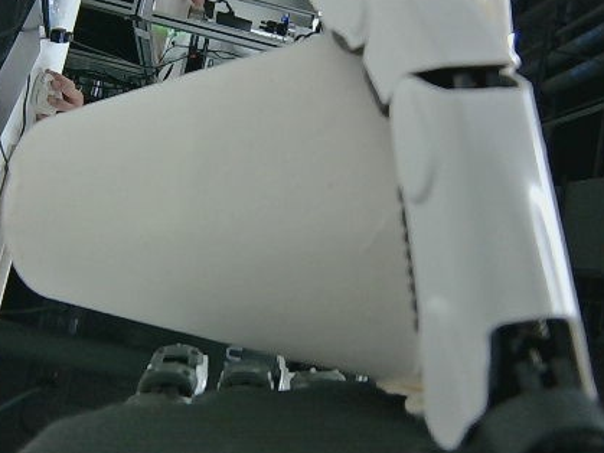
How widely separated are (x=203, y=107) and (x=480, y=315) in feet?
0.228

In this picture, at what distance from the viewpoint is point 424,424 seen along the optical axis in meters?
0.099

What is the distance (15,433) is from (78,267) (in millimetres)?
670

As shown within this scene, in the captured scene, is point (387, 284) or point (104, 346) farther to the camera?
point (104, 346)

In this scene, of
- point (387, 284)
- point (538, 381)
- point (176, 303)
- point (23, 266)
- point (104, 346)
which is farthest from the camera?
point (104, 346)

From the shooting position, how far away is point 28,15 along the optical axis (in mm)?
694

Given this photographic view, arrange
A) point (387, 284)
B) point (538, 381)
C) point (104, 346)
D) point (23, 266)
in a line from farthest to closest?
point (104, 346) → point (23, 266) → point (387, 284) → point (538, 381)

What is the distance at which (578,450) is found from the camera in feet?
0.246

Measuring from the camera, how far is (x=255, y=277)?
11.8 cm

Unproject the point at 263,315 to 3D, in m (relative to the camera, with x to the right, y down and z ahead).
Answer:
(-0.007, 0.016, 0.122)

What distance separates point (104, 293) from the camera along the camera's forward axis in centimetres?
14.3

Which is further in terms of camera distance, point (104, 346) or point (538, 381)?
point (104, 346)

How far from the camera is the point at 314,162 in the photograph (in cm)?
11.1

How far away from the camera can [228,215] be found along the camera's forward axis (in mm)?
119

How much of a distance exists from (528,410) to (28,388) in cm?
74.4

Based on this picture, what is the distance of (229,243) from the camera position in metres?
0.119

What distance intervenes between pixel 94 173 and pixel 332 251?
0.194 ft

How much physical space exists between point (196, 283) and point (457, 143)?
0.198 ft

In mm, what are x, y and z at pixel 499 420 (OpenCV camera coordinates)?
(22, 22, 79)

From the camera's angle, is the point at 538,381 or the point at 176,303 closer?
the point at 538,381

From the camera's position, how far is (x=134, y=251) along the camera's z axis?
13.3 cm

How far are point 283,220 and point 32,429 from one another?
0.712 m

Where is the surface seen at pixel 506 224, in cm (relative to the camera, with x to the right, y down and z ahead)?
(2.4, 0.0, 8.2)
